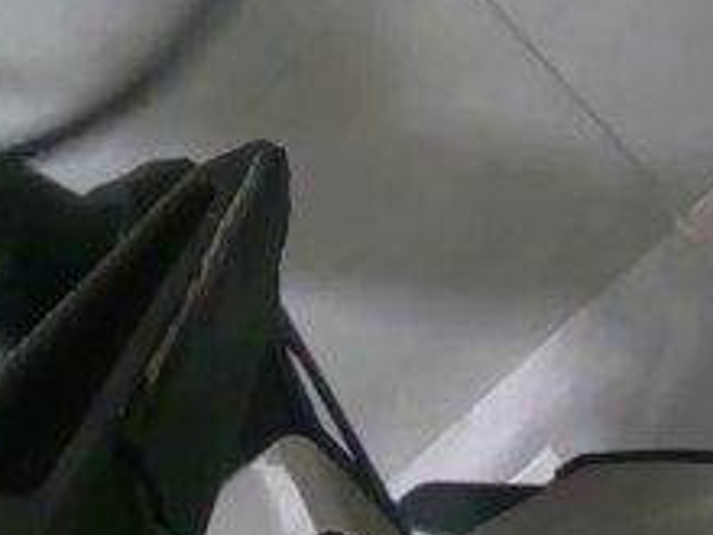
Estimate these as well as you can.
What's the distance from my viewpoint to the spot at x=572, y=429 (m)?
Close to 1.016 meters.
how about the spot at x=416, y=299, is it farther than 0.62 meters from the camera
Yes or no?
Yes
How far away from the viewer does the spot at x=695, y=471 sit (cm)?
Its depth is about 64.0 centimeters.
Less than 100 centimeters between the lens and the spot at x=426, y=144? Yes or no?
Yes
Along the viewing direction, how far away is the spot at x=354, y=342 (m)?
I'd estimate 0.991 meters.
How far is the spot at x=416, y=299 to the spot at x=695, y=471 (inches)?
The distance is about 15.0 inches.
